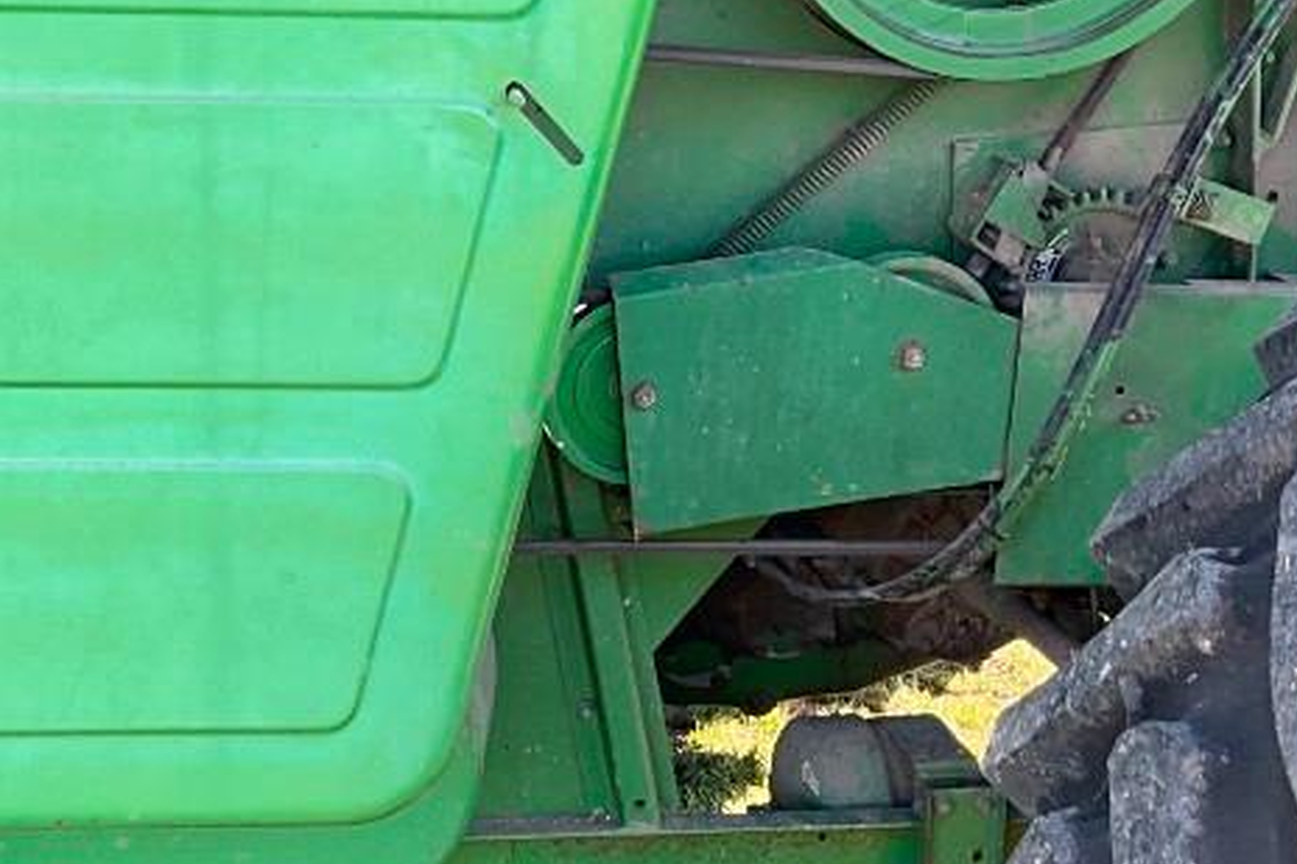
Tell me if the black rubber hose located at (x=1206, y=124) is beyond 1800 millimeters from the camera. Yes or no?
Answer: yes
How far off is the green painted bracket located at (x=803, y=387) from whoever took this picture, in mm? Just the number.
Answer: 2818
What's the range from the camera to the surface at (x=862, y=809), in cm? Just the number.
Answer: 299.5
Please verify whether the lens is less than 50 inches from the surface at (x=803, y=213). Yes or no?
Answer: no
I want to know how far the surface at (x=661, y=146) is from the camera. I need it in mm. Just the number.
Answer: 2916
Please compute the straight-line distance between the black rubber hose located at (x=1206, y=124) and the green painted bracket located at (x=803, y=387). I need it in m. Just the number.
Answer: 0.390
